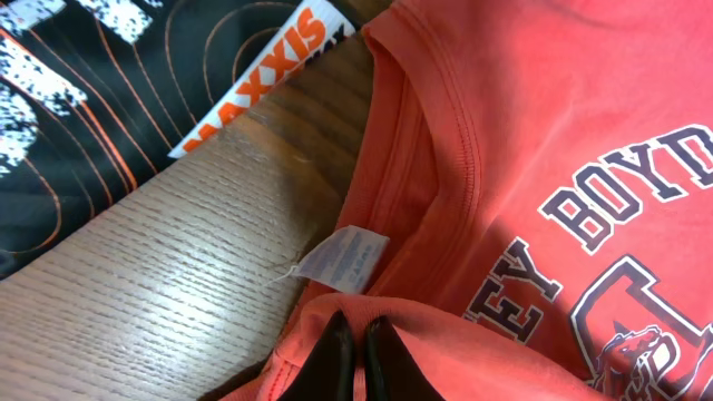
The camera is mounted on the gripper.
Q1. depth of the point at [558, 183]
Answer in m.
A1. around 0.182 metres

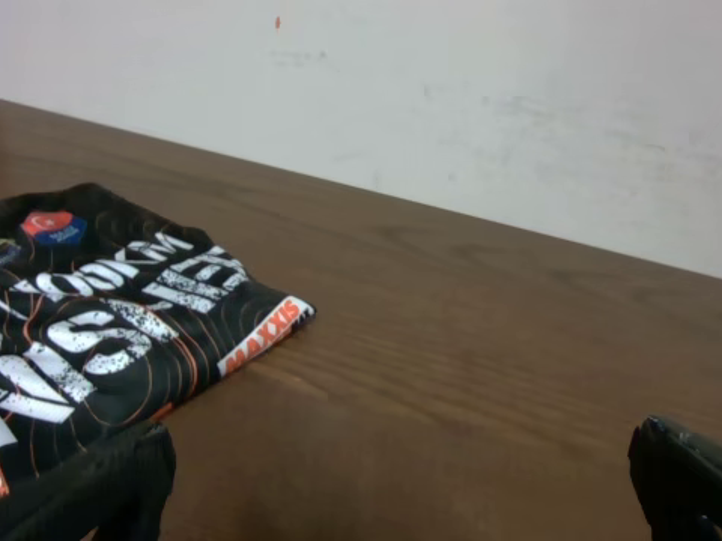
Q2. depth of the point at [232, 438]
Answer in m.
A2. around 0.284 metres

